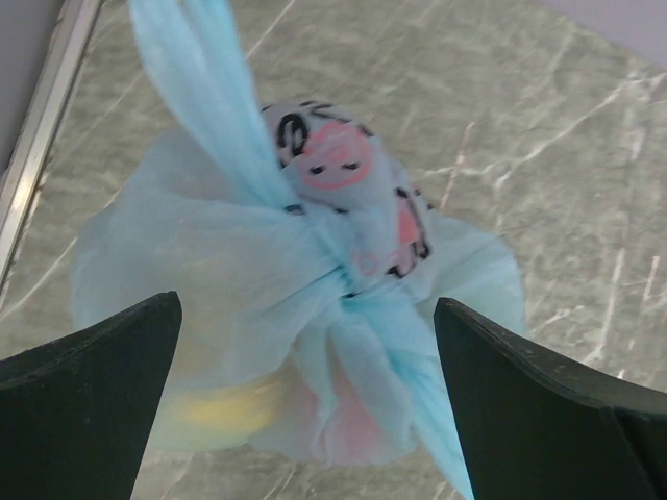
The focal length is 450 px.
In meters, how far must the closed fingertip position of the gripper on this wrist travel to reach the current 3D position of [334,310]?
0.044

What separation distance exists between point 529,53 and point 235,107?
0.303 metres

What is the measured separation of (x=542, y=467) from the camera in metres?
0.078

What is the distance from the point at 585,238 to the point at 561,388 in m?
0.375

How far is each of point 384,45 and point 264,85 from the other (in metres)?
0.100

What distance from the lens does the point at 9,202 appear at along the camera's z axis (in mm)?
292

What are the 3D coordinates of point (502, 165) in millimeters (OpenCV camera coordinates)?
(141, -71, 378)

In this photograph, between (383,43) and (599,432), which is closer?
(599,432)

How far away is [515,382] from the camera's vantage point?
8.9cm

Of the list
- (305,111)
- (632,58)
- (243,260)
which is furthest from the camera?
(632,58)

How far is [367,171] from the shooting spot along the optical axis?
0.199 m

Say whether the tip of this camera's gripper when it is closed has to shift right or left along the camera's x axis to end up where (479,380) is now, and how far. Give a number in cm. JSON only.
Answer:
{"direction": "right", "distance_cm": 4.5}

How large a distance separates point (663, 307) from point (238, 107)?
44.1cm

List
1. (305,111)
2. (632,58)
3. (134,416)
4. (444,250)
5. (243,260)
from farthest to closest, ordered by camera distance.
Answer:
1. (632,58)
2. (444,250)
3. (305,111)
4. (243,260)
5. (134,416)

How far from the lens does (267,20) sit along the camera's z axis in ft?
1.069

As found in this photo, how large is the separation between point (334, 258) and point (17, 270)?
235 millimetres

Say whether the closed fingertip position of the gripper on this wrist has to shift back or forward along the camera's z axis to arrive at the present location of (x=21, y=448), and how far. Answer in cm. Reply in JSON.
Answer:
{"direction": "back", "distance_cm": 7.7}

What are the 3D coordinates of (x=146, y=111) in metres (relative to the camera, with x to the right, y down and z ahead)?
(-0.130, -0.096, 0.308)

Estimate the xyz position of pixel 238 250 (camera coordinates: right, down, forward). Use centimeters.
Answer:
(-3.8, 0.0, 18.0)

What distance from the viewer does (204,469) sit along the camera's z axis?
1.075 feet

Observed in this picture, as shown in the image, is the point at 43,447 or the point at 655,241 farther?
the point at 655,241

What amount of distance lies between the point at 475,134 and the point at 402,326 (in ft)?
0.739

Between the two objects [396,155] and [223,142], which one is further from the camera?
[396,155]

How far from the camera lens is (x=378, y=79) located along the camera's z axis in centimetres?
34.8

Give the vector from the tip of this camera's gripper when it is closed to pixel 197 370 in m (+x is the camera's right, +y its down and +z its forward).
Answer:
(-0.047, 0.031, 0.035)

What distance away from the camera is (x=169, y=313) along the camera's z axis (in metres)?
0.143

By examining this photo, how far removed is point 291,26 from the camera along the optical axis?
33.0cm
